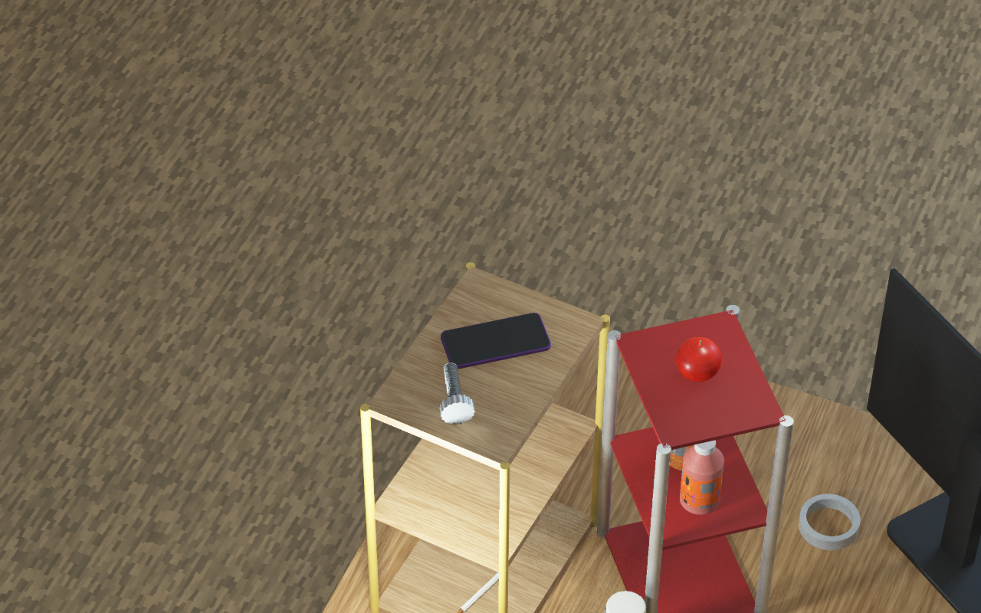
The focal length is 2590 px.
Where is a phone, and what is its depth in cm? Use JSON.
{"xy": [496, 340], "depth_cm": 375.3}
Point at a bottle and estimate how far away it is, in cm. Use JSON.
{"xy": [701, 478], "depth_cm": 380.1}
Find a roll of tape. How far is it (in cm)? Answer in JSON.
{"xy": [831, 503], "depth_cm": 416.8}
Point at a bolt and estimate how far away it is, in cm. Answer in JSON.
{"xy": [455, 401], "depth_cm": 362.4}
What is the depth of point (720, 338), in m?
3.79
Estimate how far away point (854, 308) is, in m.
5.59
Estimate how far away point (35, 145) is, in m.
5.92
